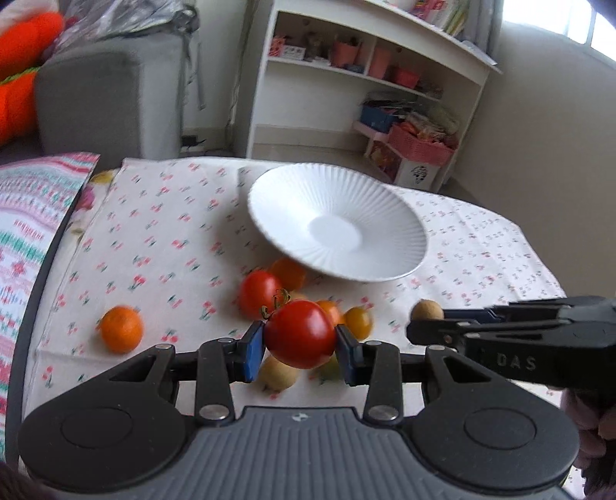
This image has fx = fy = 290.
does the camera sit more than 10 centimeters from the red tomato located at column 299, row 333 yep
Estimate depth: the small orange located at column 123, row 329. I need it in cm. Approximately 18.6 centimeters.
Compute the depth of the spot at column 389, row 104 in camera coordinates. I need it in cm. The spot at column 389, row 104 sits about 121.7 centimeters away.
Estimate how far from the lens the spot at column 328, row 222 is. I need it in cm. Its depth is about 35.9 centimeters.
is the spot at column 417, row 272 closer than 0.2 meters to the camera nope
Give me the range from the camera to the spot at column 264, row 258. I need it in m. About 0.305 meters.
